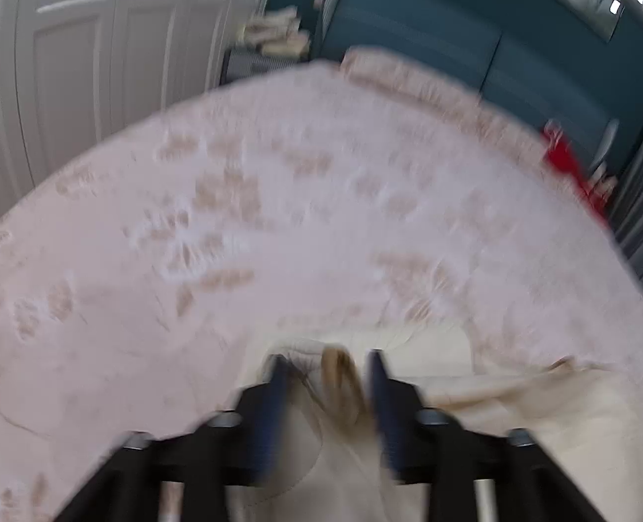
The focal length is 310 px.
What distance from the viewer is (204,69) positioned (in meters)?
1.328

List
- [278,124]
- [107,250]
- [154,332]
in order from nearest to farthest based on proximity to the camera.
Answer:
[154,332] → [107,250] → [278,124]

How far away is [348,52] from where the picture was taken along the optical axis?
4.280ft

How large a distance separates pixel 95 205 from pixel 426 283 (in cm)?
40.8

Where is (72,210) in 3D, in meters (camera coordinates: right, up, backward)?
(-0.290, 0.065, -0.264)

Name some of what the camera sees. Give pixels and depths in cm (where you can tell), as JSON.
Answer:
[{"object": "teal headboard wall", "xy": [450, 35], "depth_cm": 122.5}, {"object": "pale pink floral cover", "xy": [237, 238], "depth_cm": 31.1}, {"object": "cream quilted garment", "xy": [590, 443]}]

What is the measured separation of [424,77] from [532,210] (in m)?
0.831

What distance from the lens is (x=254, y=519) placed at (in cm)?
13.6

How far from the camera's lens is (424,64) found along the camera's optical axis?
1313 millimetres

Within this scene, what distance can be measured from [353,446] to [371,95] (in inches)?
46.77

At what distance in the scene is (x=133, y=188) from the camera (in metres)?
0.318

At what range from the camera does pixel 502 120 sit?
117.0 centimetres

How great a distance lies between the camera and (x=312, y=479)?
0.539 ft

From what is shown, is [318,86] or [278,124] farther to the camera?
[318,86]

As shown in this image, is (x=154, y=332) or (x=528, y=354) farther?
(x=528, y=354)

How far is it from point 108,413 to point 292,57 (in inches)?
68.03

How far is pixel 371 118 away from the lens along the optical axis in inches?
30.97

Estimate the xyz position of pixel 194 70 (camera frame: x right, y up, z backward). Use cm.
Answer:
(-65.0, 99.4, -124.7)
